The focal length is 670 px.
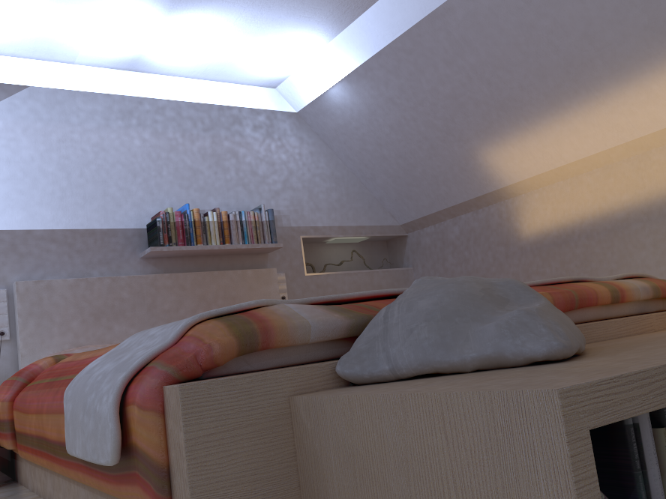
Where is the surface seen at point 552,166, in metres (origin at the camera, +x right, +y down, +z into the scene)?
(1.38, -0.52, 4.14)

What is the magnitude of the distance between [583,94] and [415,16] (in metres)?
1.06

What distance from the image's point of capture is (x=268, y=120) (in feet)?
16.3

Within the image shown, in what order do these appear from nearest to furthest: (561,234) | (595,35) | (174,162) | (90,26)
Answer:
(595,35) → (90,26) → (561,234) → (174,162)

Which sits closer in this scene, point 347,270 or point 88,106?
point 88,106

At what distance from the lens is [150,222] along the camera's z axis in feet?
13.9

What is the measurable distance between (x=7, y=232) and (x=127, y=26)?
4.52 feet

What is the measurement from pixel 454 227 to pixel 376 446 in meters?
4.10

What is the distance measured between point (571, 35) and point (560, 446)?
3.17 meters

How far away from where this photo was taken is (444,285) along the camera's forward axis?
1482mm

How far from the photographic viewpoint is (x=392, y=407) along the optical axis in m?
1.00

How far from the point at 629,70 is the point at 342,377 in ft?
9.34

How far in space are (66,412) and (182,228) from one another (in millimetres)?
2685

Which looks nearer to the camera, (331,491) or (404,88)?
(331,491)

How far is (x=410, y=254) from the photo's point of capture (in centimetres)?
547

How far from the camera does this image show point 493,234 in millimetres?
4691

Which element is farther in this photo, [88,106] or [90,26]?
[88,106]

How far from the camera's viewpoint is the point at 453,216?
5.02 meters

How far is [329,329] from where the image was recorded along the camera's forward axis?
57.1 inches

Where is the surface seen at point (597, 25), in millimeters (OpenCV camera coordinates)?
(1333, -1132, 3333)

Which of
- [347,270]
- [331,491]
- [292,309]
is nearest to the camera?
[331,491]

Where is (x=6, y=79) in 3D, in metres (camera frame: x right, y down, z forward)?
(-1.95, -1.02, 4.05)

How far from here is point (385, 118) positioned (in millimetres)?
4646
